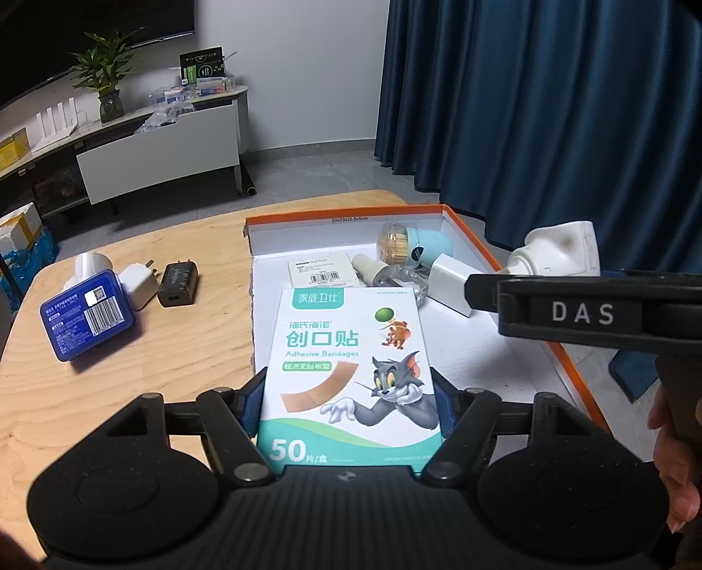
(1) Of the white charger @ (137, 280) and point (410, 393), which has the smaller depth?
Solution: point (410, 393)
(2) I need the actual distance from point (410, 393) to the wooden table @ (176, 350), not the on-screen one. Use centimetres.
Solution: 21.8 centimetres
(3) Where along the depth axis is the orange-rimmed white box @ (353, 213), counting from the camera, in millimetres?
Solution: 337 millimetres
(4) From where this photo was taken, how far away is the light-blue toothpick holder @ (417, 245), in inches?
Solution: 12.0 inches
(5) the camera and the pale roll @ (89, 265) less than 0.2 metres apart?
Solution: no
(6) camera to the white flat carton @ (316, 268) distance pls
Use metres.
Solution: 0.292 metres
